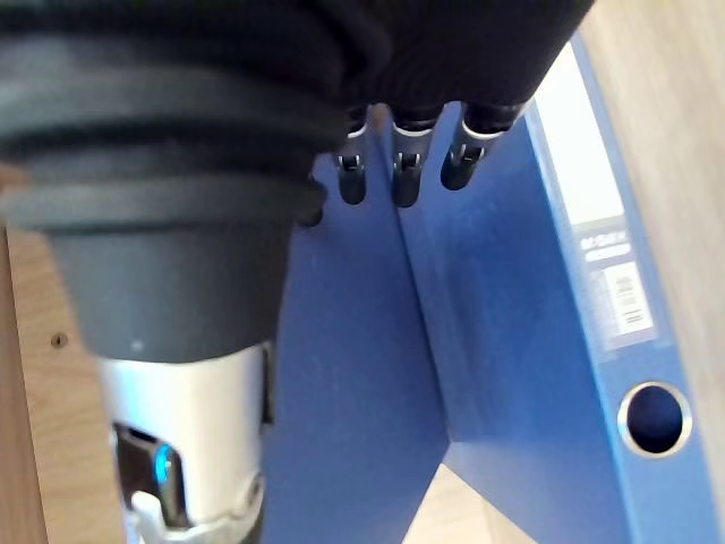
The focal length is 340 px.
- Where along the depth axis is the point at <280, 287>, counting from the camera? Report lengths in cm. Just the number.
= 6.5
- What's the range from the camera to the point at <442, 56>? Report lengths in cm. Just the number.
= 6.9
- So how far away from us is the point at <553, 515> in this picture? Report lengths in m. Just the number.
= 0.156
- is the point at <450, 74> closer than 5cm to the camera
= Nope
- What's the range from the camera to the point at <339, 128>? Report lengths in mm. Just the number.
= 61
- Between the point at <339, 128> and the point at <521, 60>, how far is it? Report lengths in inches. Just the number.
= 1.9
